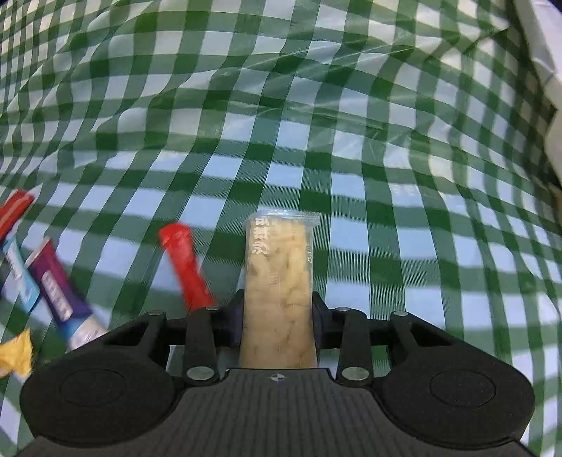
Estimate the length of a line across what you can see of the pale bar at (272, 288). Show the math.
Physical span ≈ 3.4 cm
Edges: (244, 288), (312, 289)
Apparent span = √((312 − 244)² + (289 − 288)²) = 68 px
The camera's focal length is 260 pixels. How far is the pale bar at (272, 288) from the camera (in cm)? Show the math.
Distance from the camera = focal length × physical span ÷ apparent span = 260 × 3.4 ÷ 68 = 13.0 cm
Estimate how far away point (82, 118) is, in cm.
23.6
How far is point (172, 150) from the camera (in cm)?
24.6
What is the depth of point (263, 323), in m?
0.117
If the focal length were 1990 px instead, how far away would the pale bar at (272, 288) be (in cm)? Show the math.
Distance from the camera = focal length × physical span ÷ apparent span = 1990 × 3.4 ÷ 68 = 99.5 cm
